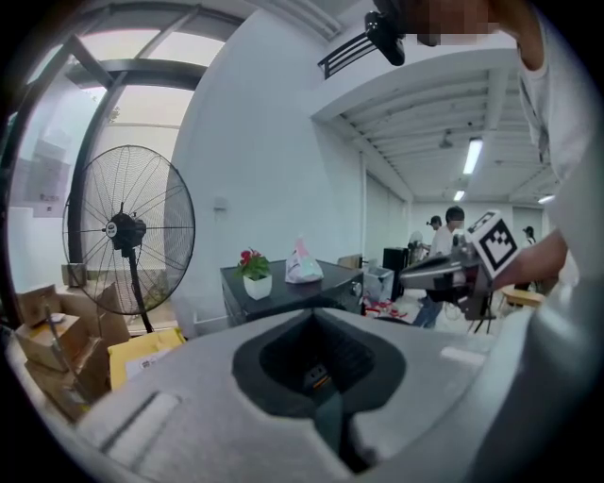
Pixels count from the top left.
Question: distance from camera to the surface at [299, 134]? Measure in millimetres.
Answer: 1231 mm

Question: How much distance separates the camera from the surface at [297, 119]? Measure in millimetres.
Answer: 1194 mm

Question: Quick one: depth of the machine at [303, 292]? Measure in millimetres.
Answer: 461 mm

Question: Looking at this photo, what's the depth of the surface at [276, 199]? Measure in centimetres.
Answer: 114.9 cm

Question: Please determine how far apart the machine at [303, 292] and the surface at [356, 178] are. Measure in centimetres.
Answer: 202.0 cm

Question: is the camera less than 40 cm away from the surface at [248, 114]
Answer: no

